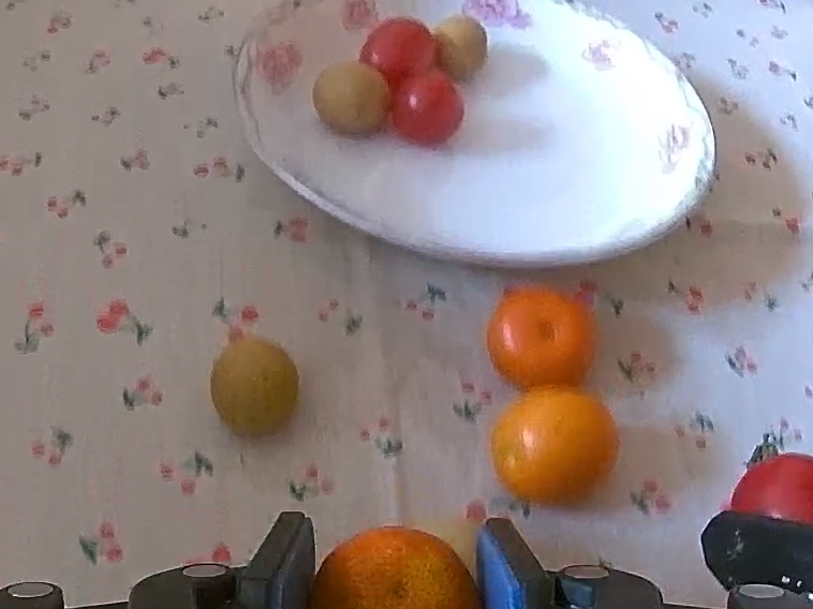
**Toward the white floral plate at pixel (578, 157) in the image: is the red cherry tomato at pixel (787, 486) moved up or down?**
Up.

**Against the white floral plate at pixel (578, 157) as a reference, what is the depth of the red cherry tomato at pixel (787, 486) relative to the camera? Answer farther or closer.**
Closer.

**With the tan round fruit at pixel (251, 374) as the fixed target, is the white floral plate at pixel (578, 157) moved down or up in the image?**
Down.

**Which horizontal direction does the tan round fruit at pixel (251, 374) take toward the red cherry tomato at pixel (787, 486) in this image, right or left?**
Right.

